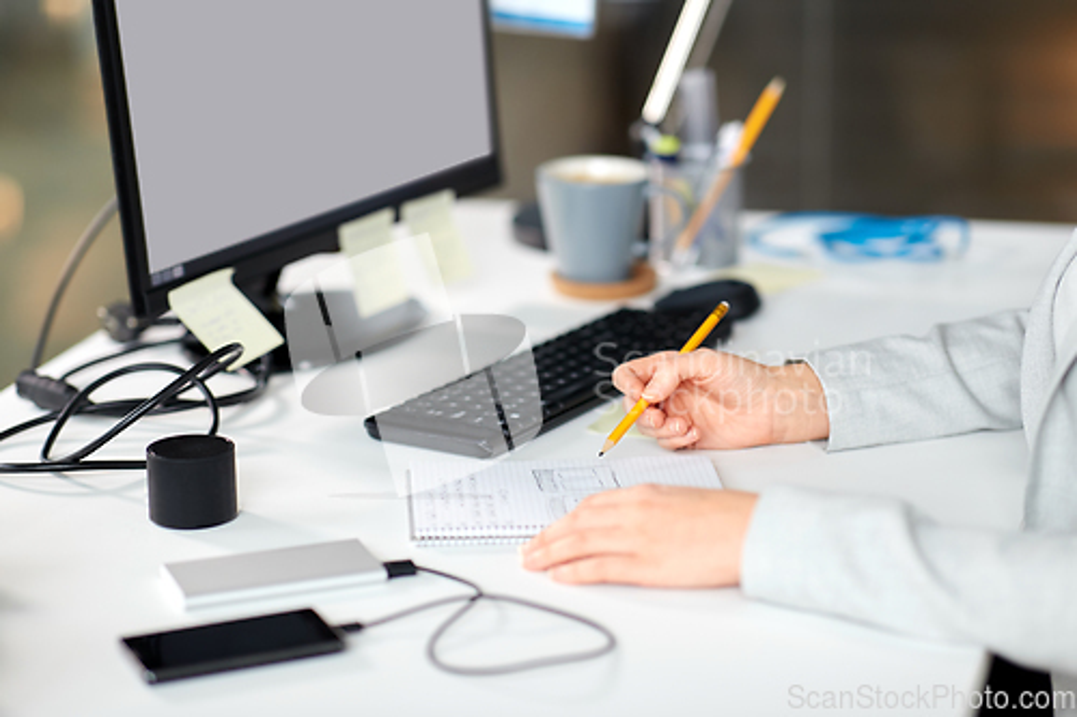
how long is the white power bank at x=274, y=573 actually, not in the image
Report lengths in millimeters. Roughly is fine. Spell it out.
one hundred twenty-nine millimetres
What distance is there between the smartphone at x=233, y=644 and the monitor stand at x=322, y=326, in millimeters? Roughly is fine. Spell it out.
three hundred forty-four millimetres
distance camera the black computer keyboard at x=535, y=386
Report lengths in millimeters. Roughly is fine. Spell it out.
one thousand two hundred eighty-seven millimetres
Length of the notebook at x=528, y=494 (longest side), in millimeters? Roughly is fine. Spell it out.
two hundred seven millimetres
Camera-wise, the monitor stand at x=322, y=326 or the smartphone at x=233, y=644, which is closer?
the smartphone
